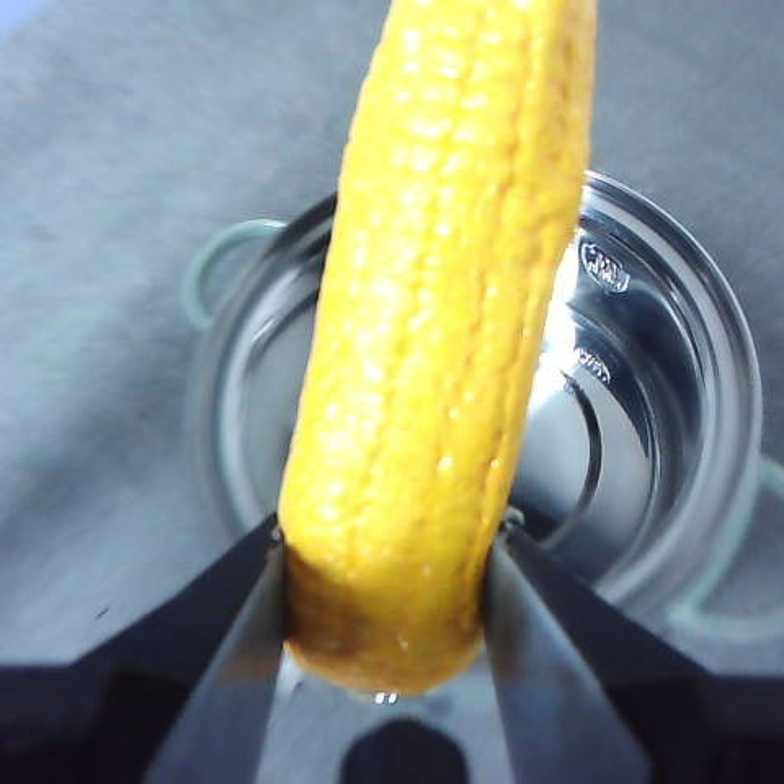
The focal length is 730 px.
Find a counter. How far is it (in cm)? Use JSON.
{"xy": [54, 329], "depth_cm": 52.1}
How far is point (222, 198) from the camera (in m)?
0.543
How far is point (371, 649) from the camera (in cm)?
11.4
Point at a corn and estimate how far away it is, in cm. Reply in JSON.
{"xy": [432, 311], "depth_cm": 10.6}
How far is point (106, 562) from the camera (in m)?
0.447
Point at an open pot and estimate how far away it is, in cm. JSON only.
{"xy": [642, 425], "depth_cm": 37.0}
